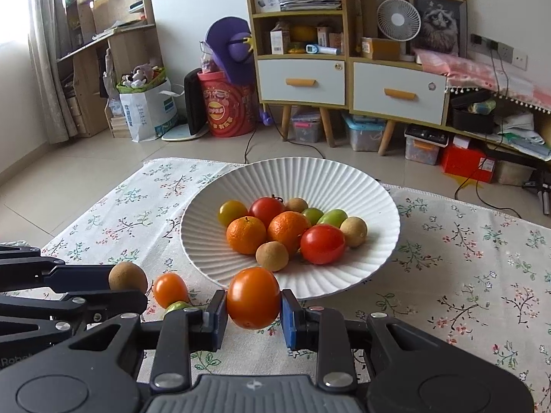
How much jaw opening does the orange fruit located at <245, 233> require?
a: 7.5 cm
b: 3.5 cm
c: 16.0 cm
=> b
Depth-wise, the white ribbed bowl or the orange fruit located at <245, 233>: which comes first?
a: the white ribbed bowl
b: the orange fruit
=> b
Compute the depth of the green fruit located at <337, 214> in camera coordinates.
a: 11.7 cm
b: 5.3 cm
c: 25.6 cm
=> c
